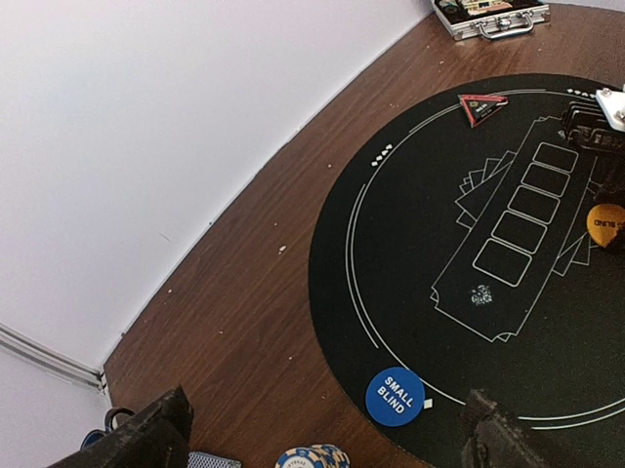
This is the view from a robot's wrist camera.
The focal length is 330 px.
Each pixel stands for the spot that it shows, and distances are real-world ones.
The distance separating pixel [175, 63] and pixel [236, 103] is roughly twelve centimetres.
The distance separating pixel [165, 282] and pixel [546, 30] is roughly seventy-nine centimetres.
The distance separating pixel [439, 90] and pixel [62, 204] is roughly fifty-nine centimetres.
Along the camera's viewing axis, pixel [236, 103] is forty-nine centimetres out.
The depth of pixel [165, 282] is fifty centimetres.
